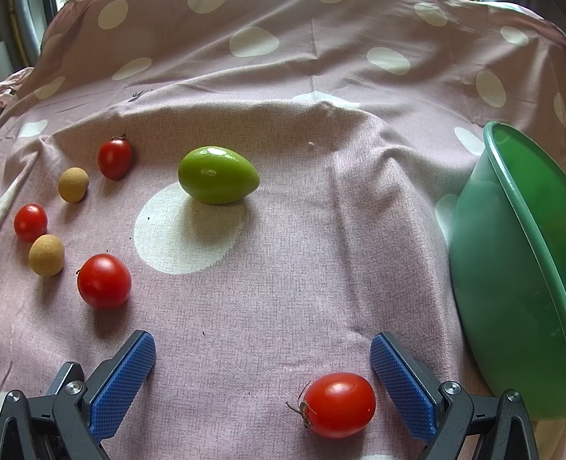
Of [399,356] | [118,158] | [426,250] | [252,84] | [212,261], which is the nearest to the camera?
[399,356]

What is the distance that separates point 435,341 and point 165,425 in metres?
0.118

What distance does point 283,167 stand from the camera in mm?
165

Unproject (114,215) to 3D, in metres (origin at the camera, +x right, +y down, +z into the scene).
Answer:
(-0.108, -0.012, 0.141)

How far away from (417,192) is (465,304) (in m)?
0.065

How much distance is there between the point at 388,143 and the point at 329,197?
5.7 cm

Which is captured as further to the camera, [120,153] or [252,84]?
[252,84]

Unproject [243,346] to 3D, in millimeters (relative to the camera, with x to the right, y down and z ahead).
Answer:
(-17, 51, 103)

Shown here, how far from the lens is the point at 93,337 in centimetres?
9.5

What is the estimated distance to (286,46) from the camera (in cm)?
28.8

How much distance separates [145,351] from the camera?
3.45 inches

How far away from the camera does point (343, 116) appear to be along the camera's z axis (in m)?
0.168

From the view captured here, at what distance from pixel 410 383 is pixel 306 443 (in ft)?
0.166

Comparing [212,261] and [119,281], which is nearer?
[119,281]

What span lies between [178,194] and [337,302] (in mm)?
115

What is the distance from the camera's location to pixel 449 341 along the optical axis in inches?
3.12

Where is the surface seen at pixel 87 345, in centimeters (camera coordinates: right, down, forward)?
(-9.8, 5.5, 9.2)

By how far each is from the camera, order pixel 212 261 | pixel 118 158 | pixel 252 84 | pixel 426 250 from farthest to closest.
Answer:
pixel 252 84
pixel 118 158
pixel 212 261
pixel 426 250

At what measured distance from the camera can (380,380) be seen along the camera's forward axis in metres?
0.096

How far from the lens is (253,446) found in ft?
0.250

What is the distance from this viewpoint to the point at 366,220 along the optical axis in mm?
126

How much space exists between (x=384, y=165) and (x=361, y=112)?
0.061 meters
